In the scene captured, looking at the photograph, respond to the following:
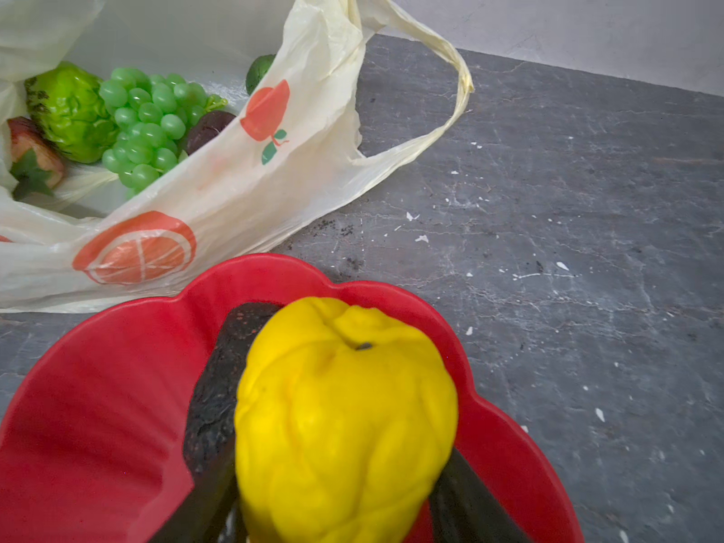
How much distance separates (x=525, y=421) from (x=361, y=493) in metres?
0.165

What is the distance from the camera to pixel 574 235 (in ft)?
0.902

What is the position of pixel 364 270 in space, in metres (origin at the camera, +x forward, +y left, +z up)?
(0.240, 0.000, 0.000)

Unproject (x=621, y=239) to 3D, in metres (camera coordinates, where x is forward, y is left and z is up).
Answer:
(0.276, -0.221, 0.026)

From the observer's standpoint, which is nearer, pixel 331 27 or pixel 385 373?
pixel 385 373

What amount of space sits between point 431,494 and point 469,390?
6.7 centimetres

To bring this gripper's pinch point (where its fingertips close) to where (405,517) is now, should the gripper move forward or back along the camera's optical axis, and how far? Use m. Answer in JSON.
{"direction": "back", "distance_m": 0.024}

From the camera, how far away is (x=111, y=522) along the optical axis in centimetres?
14.2

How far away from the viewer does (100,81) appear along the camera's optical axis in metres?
0.260

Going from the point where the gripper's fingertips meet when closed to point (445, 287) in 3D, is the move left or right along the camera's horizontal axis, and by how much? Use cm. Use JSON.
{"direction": "right", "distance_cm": 6.9}

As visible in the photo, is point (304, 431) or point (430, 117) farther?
point (430, 117)

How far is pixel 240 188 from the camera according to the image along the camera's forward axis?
0.576 ft

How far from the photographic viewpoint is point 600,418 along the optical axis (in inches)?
7.70

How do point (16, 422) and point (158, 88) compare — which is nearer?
point (16, 422)

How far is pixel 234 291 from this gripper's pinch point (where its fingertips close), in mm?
116

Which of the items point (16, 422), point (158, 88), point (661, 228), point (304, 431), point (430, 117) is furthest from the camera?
point (430, 117)

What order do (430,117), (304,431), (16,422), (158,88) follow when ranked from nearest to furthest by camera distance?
1. (304,431)
2. (16,422)
3. (158,88)
4. (430,117)

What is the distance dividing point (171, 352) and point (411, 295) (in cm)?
13.9

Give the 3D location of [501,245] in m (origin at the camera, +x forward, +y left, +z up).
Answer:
(0.263, -0.115, 0.020)

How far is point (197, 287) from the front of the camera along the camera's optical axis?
0.167 meters

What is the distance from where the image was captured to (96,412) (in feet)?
0.490

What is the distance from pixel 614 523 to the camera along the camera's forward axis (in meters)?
0.168

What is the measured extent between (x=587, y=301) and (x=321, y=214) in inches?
8.34

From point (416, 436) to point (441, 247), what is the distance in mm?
203

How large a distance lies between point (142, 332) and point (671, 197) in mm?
450

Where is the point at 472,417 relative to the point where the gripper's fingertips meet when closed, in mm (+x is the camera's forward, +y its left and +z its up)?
(52, -58, -14)

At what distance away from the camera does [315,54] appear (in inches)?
7.99
